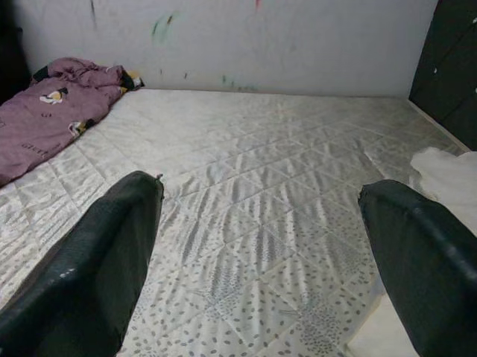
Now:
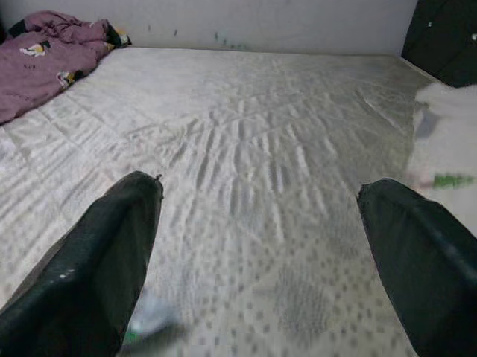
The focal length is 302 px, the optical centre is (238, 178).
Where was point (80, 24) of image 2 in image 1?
[97, 69]
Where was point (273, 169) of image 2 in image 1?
[260, 239]
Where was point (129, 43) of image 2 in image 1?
[141, 85]
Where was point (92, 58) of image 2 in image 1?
[104, 104]
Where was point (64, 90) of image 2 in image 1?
[75, 140]
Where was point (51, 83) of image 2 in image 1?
[62, 134]
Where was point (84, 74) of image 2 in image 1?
[96, 121]
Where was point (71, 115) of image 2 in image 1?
[78, 170]
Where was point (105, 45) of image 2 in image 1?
[118, 89]
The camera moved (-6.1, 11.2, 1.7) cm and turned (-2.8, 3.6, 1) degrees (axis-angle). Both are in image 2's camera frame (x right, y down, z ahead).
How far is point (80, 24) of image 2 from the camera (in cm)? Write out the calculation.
In image 1: (97, 69)
Lens distortion: small
Corrected for the turn = (97, 69) rotated by (2.8, -3.6, -1) degrees = (68, 51)
Shift in y = 51 - 24 = 27 px
Pixels from centre = 51 - 178 = -127 px
Depth = (focal length * move down - pixels from centre * move ahead) / shift = (302 * 11.2 - (-127) * 1.7) / 27 = (3382.4 - (-215.9)) / 27 = 3598.3 / 27 = 133.3 cm
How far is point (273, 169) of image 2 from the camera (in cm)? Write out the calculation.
In image 1: (260, 239)
Lens distortion: small
Corrected for the turn = (260, 239) rotated by (2.8, -3.6, -1) degrees = (242, 223)
Shift in y = 223 - 169 = 54 px
Pixels from centre = 223 - 178 = 45 px
Depth = (focal length * move down - pixels from centre * move ahead) / shift = (302 * 11.2 - 45 * 1.7) / 54 = (3382.4 - 76.5) / 54 = 3305.9 / 54 = 61.2 cm
